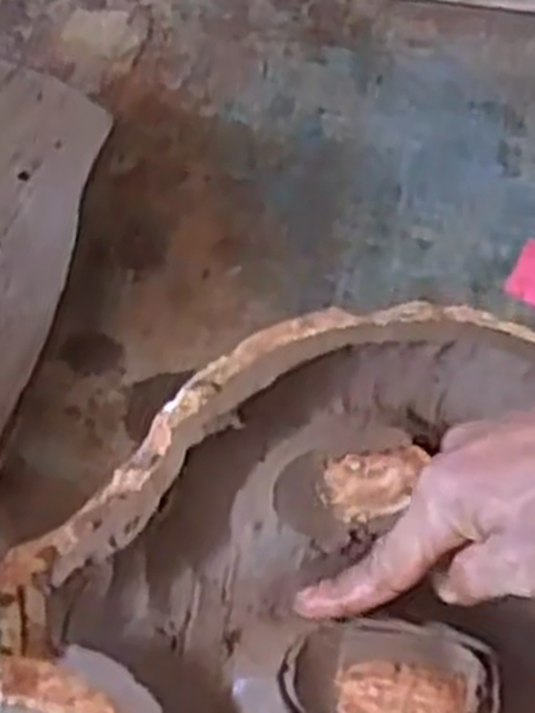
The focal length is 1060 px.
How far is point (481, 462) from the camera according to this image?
40.6 cm

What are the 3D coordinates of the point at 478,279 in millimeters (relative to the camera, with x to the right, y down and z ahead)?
(122, -45, 617)

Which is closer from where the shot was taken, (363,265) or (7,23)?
(363,265)

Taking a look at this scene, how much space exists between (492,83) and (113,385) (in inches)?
13.42

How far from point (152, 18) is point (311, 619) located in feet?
1.444

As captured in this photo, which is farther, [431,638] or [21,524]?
[21,524]

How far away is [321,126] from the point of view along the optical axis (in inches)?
26.29

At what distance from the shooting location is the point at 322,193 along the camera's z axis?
0.643 meters

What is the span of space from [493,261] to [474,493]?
250mm

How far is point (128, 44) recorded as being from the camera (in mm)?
692

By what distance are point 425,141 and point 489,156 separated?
4.1 centimetres

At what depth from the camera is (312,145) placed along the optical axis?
0.663 metres

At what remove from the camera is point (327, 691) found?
426mm

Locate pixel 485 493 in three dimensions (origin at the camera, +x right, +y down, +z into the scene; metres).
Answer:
(0.080, 0.050, 0.397)

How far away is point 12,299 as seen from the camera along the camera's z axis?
19.94 inches

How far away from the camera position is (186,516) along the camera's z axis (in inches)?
18.34

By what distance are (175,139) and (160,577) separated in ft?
0.992

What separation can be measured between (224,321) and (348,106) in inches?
7.63

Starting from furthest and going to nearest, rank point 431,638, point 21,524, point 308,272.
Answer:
1. point 308,272
2. point 21,524
3. point 431,638

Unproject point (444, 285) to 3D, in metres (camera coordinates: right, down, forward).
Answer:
(0.102, -0.041, 0.613)

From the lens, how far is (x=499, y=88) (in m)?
0.704

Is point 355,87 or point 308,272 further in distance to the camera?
point 355,87

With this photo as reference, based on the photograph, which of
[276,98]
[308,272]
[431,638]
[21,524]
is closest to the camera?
[431,638]
